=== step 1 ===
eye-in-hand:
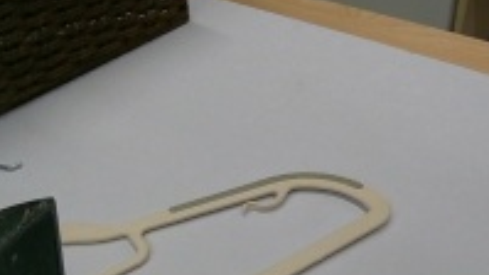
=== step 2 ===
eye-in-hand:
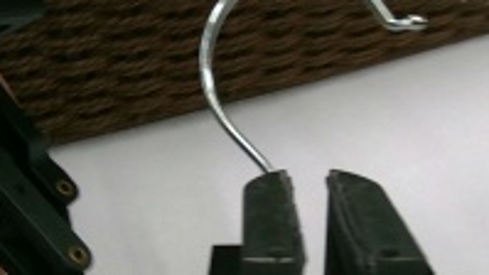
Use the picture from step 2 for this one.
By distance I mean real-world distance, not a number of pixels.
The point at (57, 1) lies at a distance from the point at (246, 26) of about 9 cm.
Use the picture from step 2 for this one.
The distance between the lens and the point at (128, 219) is 26 cm.
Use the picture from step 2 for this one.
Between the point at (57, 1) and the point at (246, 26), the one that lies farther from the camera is the point at (246, 26).
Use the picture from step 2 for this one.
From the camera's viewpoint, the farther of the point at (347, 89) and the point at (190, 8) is the point at (347, 89).
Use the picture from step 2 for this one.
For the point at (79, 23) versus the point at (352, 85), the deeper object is the point at (352, 85).
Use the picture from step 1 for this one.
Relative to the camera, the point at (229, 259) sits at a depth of 29 cm.
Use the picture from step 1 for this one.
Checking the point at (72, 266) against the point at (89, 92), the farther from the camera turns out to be the point at (89, 92).
